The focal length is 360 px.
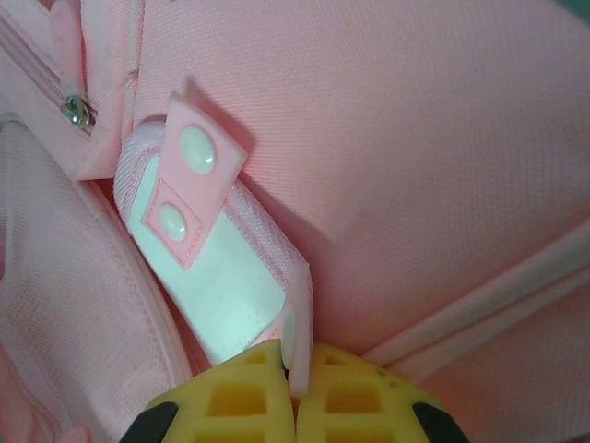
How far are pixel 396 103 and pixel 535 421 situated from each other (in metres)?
0.069

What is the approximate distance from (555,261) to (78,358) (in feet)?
0.576

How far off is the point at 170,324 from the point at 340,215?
0.258 ft

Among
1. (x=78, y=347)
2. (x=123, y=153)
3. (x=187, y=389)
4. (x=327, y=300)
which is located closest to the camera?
(x=187, y=389)

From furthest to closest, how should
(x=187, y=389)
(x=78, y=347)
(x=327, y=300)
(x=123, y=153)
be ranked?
(x=78, y=347) > (x=123, y=153) > (x=327, y=300) > (x=187, y=389)

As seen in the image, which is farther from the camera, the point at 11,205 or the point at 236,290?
the point at 11,205

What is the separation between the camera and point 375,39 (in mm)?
71

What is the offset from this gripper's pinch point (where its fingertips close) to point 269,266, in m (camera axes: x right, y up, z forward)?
(-0.007, 0.025, 0.001)

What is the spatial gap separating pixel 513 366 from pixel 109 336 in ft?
0.456

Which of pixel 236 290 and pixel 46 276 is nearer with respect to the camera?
pixel 236 290

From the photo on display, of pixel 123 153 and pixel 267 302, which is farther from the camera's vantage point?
pixel 123 153

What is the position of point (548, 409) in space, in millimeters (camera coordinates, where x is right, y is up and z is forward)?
(49, -36, 70)

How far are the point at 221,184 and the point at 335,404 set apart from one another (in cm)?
5.9

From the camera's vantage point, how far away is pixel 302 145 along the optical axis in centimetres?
8.4

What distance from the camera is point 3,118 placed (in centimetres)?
16.2

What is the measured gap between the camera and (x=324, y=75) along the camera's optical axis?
0.257ft

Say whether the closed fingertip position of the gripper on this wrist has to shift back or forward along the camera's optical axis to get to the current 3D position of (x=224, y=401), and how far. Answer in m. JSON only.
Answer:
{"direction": "back", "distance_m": 0.023}

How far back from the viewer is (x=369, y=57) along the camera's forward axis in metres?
0.073

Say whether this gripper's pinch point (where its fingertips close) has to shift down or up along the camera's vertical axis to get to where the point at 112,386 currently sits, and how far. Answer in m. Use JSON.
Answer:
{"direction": "down", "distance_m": 0.029}

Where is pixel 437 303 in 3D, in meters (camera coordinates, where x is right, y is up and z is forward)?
(0.030, -0.017, 0.077)

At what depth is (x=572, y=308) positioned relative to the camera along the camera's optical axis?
63 mm

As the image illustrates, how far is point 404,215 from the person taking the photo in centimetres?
7.6

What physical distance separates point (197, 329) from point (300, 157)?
0.069 m

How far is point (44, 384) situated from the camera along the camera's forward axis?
172 mm

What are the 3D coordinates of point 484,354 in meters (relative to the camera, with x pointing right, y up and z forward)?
(0.039, -0.026, 0.073)

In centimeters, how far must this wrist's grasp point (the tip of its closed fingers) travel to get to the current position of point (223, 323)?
2.9

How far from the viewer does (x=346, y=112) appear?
0.077 metres
